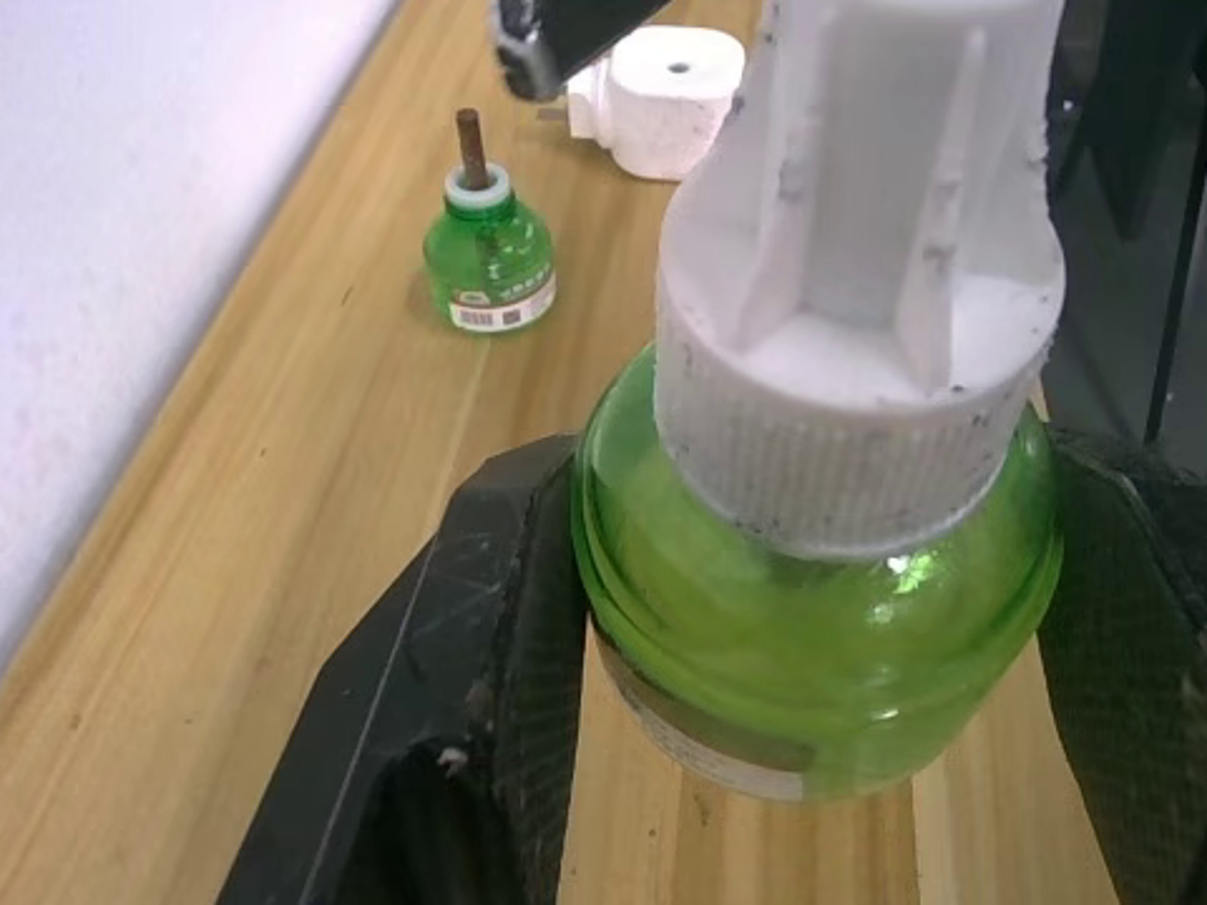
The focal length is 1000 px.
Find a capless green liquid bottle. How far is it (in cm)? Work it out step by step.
Position in the image: (489, 247)
Edge pixels: (427, 229), (534, 213)
Span in pixels = √((534 − 427)² + (229 − 213)²) = 108 px
Actual span ≈ 3.6 cm
Depth = focal length × actual span / span in pixels = 1000 × 3.6 / 108 = 33.3 cm
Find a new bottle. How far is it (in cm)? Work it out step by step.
Position in the image: (813, 586)
Edge pixels: (656, 326), (1051, 329)
Span in pixels = √((1051 − 656)² + (329 − 326)²) = 395 px
Actual span ≈ 2.5 cm
Depth = focal length × actual span / span in pixels = 1000 × 2.5 / 395 = 6.3 cm
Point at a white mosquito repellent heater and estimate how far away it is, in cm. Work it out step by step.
Position in the image: (660, 99)
Edge pixels: (612, 156), (697, 29)
Span in pixels = √((697 − 612)² + (156 − 29)²) = 153 px
Actual span ≈ 6.3 cm
Depth = focal length × actual span / span in pixels = 1000 × 6.3 / 153 = 41.2 cm
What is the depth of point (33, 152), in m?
0.26
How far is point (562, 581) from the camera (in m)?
0.08
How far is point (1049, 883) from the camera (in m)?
0.23
